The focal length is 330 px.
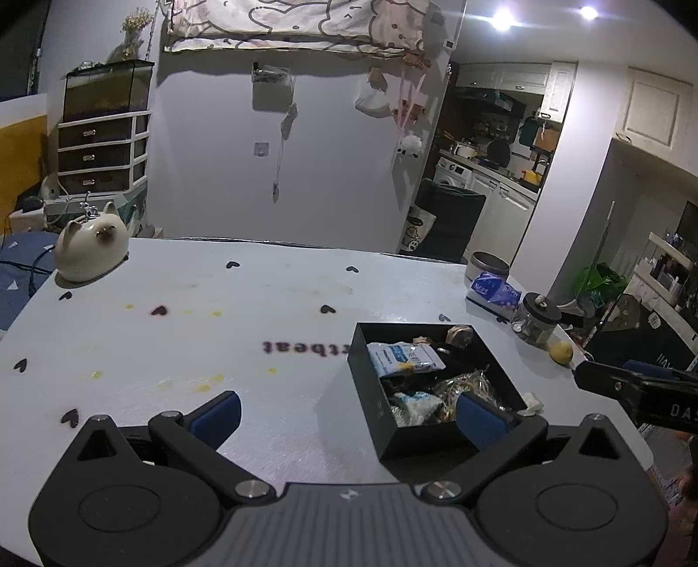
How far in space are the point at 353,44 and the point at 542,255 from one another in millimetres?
1653

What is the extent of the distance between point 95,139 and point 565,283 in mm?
2462

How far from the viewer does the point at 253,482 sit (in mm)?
63

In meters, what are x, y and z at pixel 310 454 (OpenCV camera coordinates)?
(-0.043, 0.153, 0.344)

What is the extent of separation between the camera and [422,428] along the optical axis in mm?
324

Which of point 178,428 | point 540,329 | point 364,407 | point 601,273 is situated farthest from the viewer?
point 601,273

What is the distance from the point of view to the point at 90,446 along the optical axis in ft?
0.213

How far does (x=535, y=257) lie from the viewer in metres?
1.868

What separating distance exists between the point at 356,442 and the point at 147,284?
46.1cm

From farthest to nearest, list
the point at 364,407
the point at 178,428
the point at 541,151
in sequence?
1. the point at 541,151
2. the point at 364,407
3. the point at 178,428

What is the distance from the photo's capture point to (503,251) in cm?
221.0

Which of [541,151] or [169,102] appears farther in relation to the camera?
[541,151]

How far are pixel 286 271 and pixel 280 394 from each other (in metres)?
0.313

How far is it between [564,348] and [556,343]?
0.023m

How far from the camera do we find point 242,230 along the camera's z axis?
1.289 metres

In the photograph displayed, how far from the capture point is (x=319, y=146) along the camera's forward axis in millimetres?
1145

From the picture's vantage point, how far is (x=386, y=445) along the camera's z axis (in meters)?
0.338

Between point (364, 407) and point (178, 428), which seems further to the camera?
point (364, 407)

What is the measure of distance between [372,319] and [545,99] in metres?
2.294

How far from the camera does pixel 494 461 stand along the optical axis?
0.069 meters

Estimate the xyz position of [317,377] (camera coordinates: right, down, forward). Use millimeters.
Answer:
(-43, 80, 444)

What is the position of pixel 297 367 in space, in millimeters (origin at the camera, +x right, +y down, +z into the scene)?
(-71, 68, 450)

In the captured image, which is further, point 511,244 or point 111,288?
point 511,244
